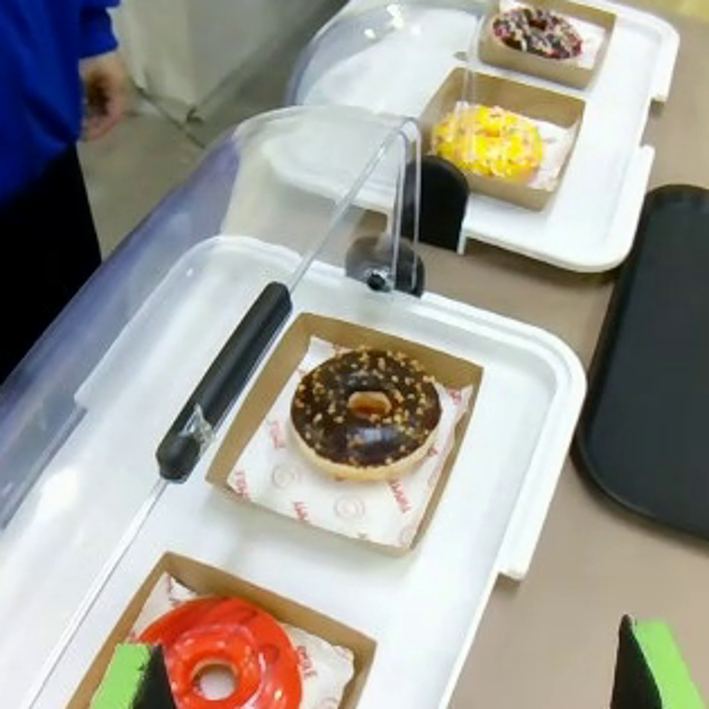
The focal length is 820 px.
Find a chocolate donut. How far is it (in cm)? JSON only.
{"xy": [368, 406], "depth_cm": 50.8}
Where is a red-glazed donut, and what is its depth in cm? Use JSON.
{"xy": [208, 631], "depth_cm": 41.1}
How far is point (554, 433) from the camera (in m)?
0.51
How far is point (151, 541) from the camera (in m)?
0.48
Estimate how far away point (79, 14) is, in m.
0.74
